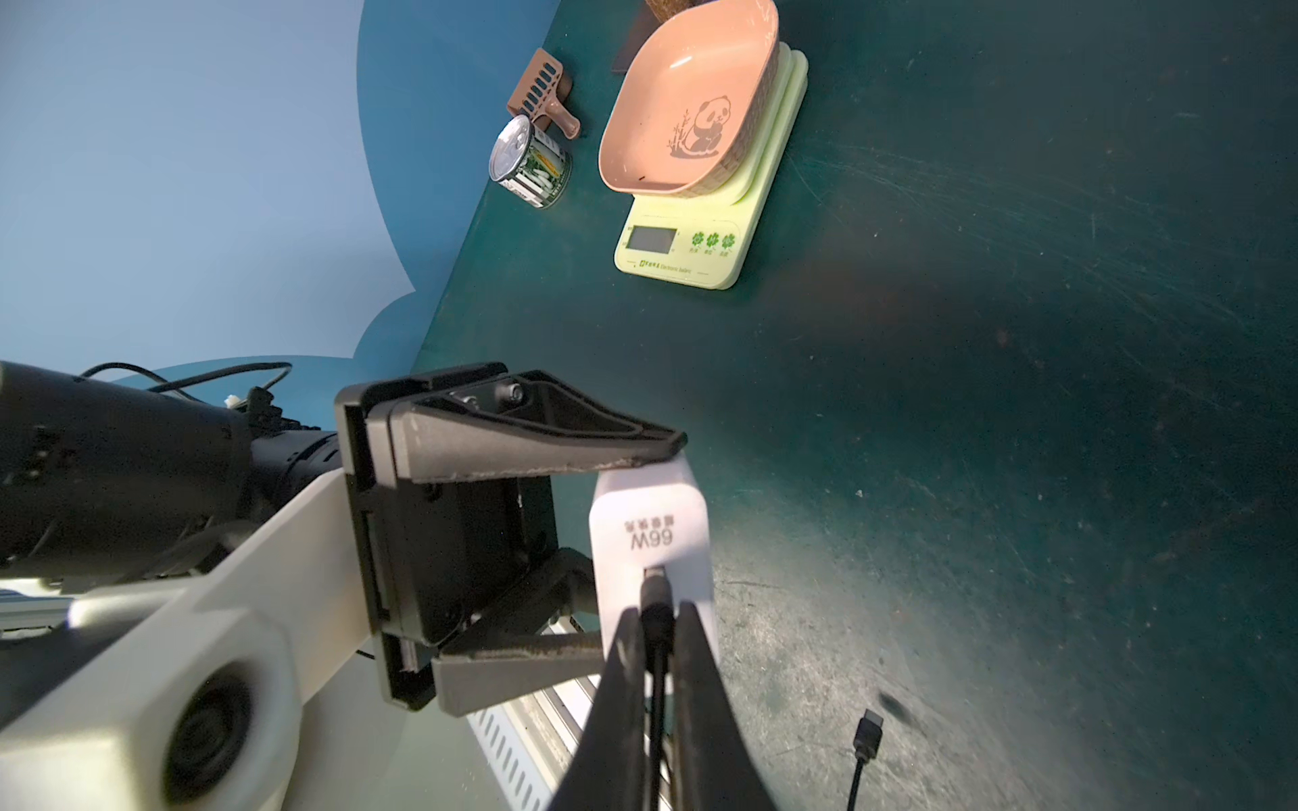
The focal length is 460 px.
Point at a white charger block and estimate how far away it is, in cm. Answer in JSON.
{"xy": [651, 508], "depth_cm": 10.6}
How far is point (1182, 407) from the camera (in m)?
0.193
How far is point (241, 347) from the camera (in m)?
0.605
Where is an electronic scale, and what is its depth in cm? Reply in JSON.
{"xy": [687, 238], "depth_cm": 37.2}
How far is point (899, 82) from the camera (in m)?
0.310
